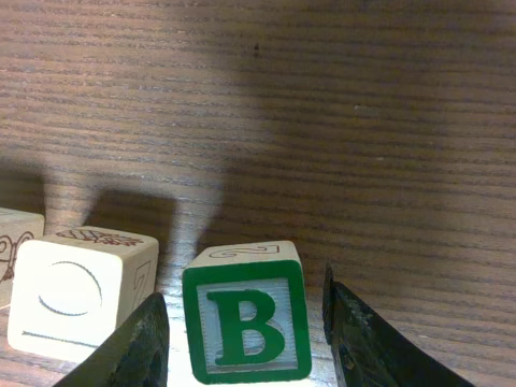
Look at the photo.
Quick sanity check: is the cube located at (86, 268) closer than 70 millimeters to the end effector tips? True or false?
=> true
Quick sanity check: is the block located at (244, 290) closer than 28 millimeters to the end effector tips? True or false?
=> true
